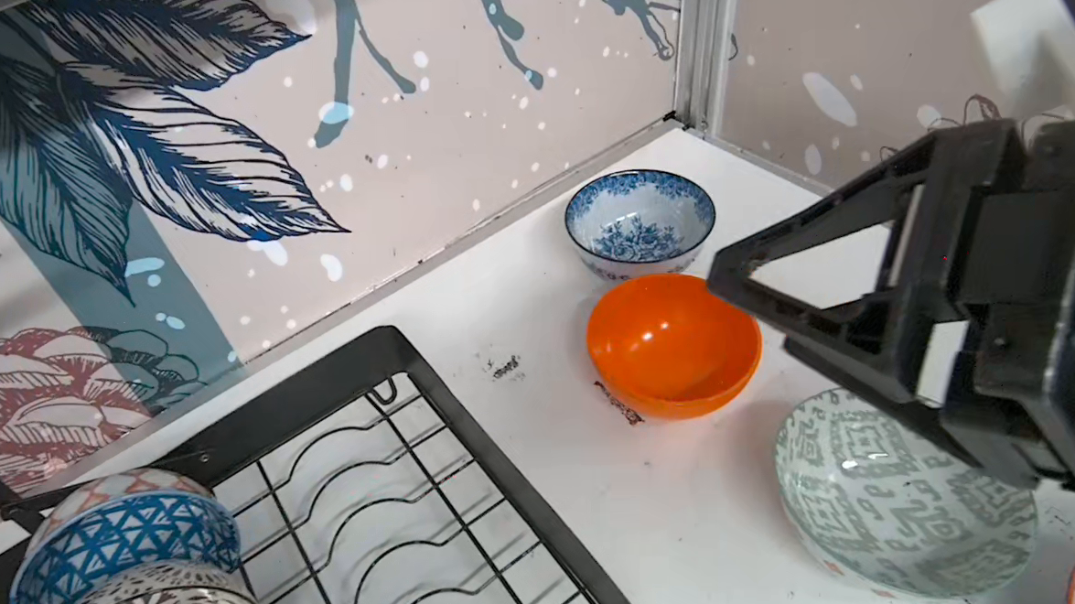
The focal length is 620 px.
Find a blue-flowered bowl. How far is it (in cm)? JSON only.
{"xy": [640, 232], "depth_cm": 55.4}
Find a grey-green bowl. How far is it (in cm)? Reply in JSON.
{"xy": [908, 490], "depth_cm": 36.5}
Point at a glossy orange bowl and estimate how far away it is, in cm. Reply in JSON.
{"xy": [675, 347], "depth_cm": 44.7}
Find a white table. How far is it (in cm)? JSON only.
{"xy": [678, 576], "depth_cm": 36.8}
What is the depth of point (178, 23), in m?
0.429
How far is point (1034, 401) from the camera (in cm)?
13.5
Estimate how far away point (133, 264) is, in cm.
49.2
